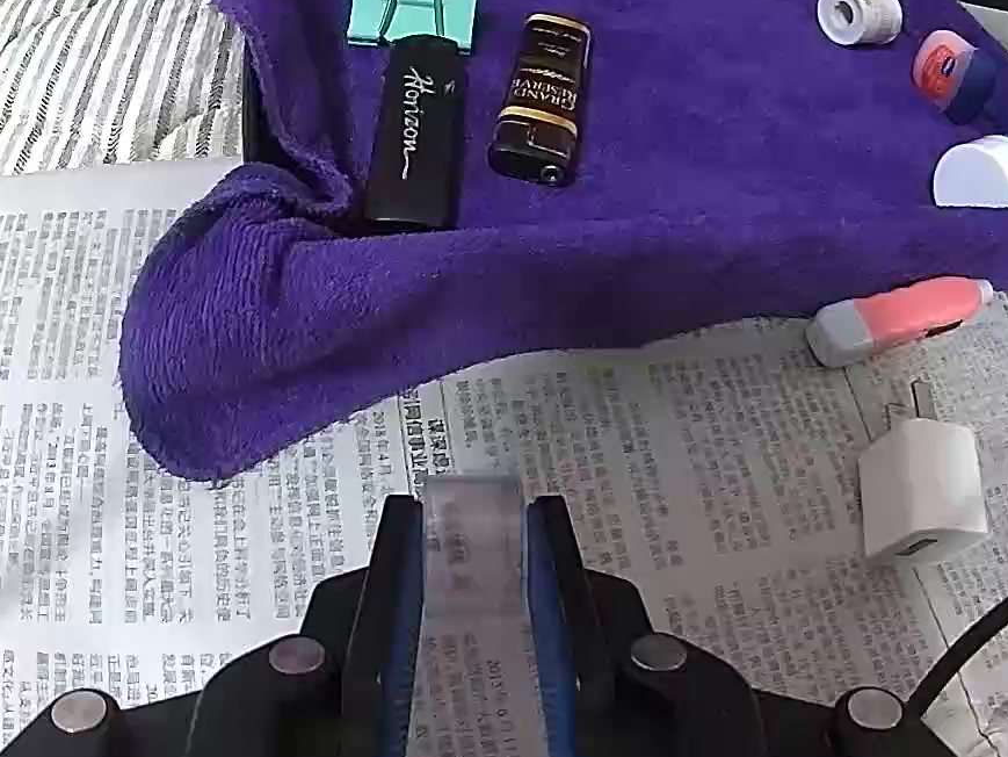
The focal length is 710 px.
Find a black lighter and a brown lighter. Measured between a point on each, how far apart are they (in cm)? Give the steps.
Black lighter: pixel (417, 135), depth ≈ 18.6 cm
Brown lighter: pixel (542, 100), depth ≈ 20.2 cm
Difference across the image ≈ 3.9 cm
Depth difference = 20.2 - 18.6 = 1.6 cm
Distance = sqrt(difference across the image^2 + depth difference^2) = sqrt(3.9^2 + 1.6^2) = 4.2 cm
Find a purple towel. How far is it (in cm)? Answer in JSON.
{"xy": [658, 228], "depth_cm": 14.9}
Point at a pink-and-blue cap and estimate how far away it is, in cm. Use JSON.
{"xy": [954, 73], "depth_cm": 24.4}
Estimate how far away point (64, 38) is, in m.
0.224
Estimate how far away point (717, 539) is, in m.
0.151
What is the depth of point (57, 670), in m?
0.115
